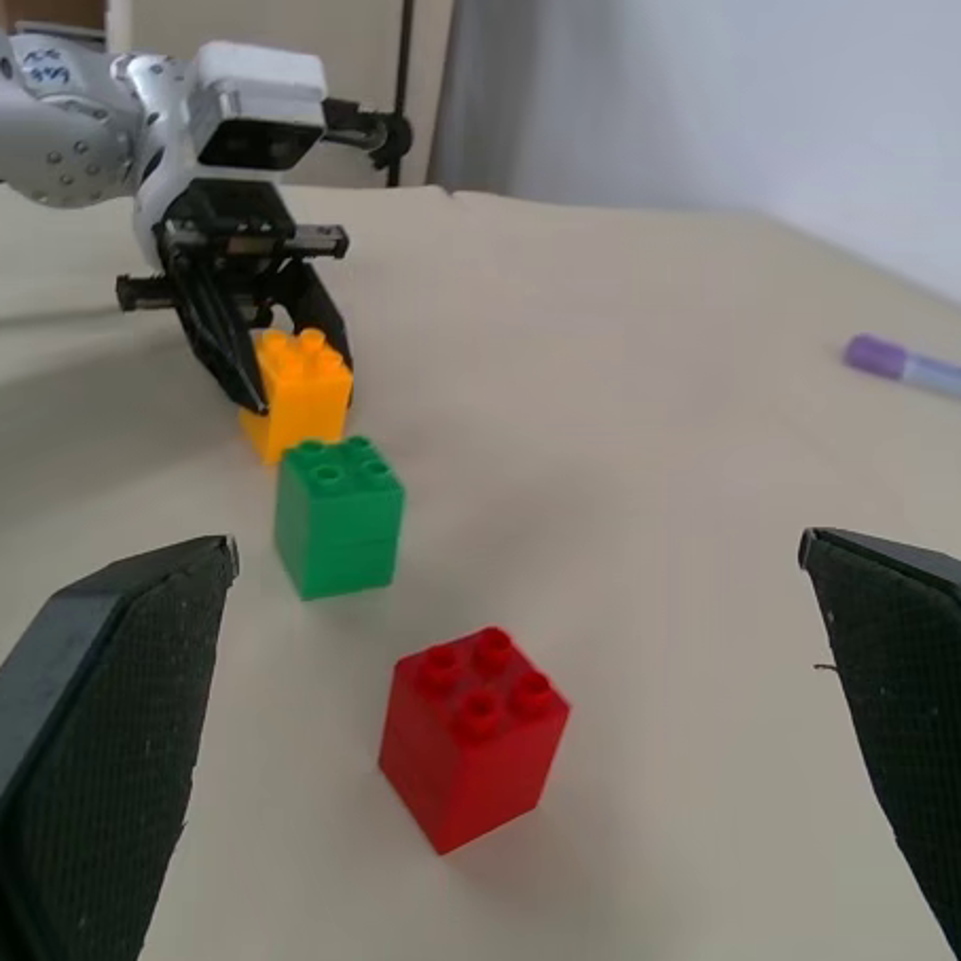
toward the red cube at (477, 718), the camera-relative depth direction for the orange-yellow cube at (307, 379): closer
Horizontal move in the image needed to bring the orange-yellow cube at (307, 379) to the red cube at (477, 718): right.
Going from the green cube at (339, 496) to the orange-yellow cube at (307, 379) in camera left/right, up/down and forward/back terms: 2 cm to the left, 4 cm up and 6 cm forward.
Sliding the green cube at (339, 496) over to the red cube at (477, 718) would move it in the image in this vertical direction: down.
